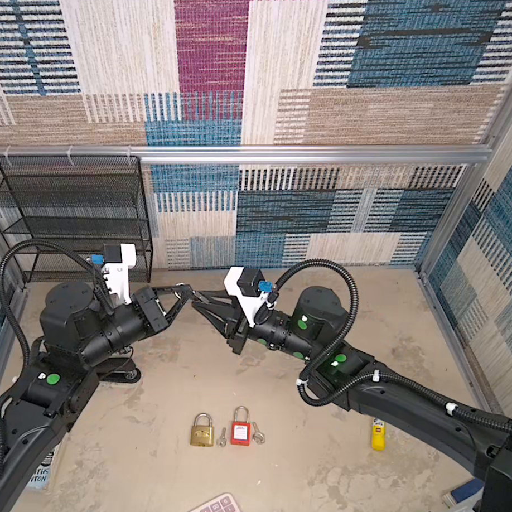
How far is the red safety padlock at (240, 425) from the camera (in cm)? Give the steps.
Opposite edges: (240, 404), (240, 446)
Physical span ≈ 9.3 cm
Span in pixels = 446 − 404 = 42 px
Focal length ≈ 420 px
Distance = focal length × physical span ÷ span in pixels = 420 × 9.3 ÷ 42 = 93.0 cm
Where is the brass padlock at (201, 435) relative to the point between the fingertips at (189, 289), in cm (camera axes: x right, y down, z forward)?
1.6, 29.7, 24.2
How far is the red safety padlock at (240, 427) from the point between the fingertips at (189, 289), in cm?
38.8
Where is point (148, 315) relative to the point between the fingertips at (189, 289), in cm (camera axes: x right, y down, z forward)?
-5.2, 4.0, -8.3
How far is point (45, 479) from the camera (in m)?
0.826
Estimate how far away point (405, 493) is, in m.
0.843
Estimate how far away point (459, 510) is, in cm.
56.0
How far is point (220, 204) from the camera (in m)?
1.119
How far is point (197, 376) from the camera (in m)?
1.013
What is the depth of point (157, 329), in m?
0.578
